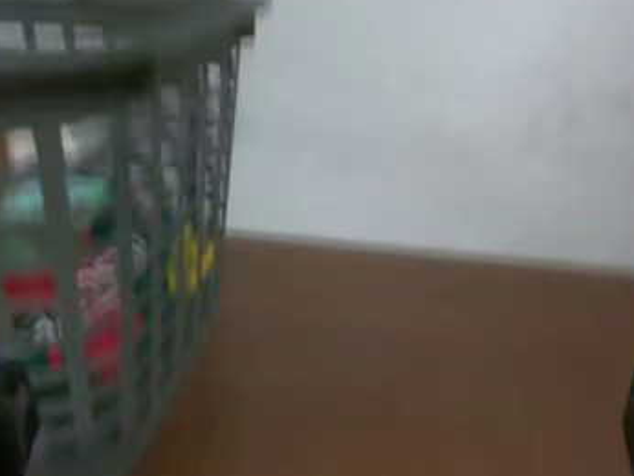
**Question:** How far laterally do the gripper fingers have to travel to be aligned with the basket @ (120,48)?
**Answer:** Left 3.5 inches.

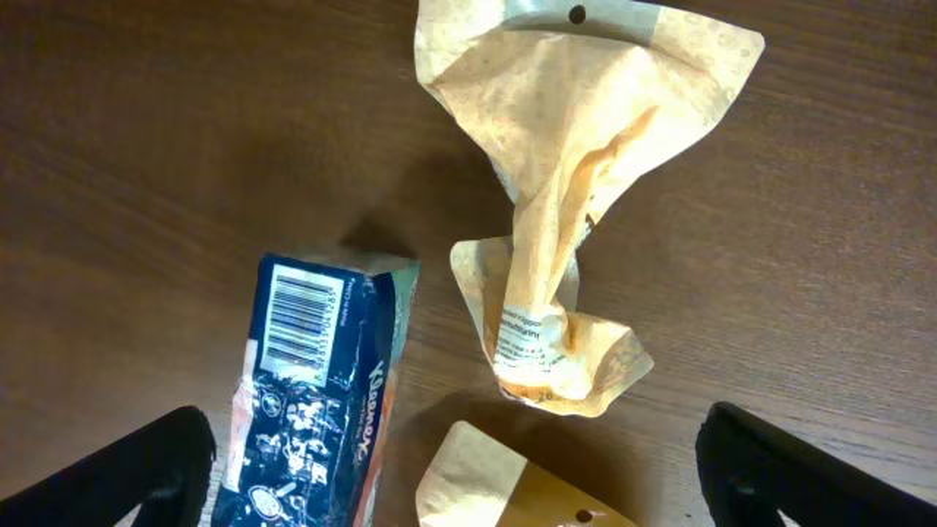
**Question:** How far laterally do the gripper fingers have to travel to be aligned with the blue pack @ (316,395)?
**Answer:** Left 2.4 inches.

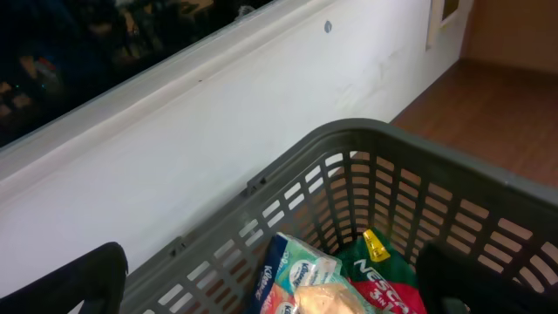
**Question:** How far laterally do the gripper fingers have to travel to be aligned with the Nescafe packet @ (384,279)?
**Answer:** Right 5.9 inches.

